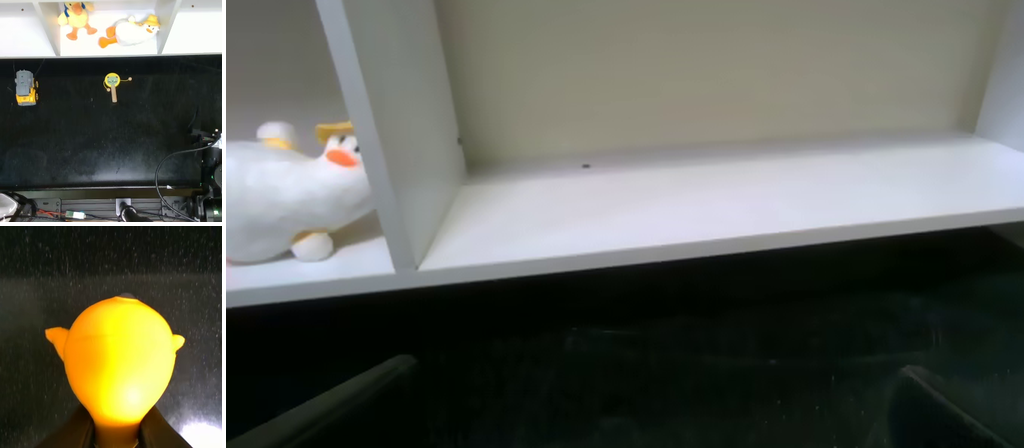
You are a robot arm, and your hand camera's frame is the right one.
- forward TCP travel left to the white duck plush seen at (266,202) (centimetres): 17.8
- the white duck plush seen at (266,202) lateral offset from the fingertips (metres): 0.234 left
